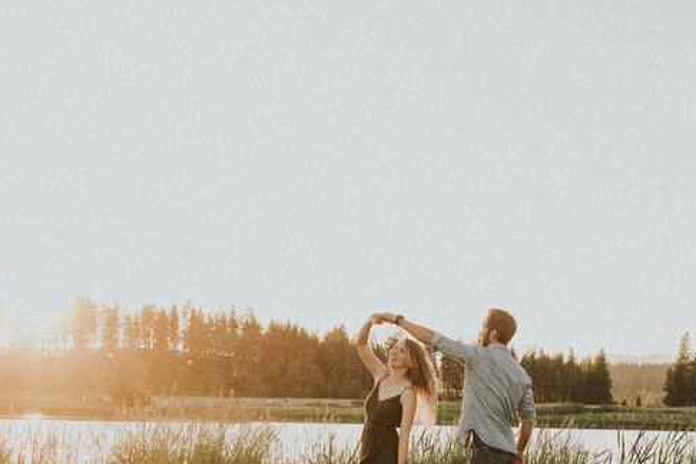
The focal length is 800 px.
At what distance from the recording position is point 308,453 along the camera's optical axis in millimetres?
12572

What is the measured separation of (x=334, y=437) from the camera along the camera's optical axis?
13054 mm

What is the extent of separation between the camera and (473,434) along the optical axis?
6417 mm

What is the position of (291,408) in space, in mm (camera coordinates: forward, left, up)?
(66947, 4677, -15361)

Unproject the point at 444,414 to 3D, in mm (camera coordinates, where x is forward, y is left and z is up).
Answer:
(56239, -7027, -13415)

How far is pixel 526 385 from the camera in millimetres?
6357

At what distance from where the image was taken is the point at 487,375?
6248mm

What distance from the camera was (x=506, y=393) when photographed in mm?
6240

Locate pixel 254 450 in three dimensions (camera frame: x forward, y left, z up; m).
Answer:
(11.45, 1.35, -3.24)

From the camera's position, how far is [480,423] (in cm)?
621

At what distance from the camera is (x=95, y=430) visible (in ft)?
41.4

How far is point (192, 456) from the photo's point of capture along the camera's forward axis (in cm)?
1107
